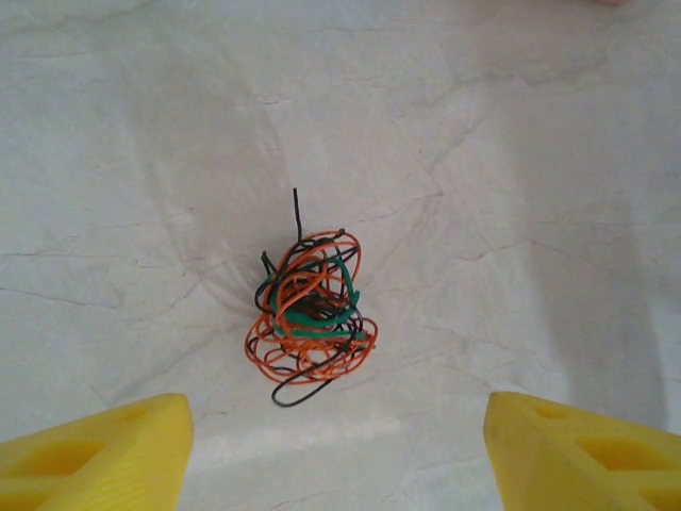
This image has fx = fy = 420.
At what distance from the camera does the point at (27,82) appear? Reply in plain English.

Somewhere near 20.3 cm.

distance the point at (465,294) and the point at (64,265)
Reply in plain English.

Roughly 24.3 cm in a straight line.

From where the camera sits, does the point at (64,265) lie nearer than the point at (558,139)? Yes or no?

Yes.

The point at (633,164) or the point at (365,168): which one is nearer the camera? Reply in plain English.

It looks like the point at (365,168) is nearer.

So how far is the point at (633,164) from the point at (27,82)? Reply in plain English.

Straight line: 43.2 cm.

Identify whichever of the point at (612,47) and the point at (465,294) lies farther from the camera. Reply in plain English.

I think the point at (612,47).

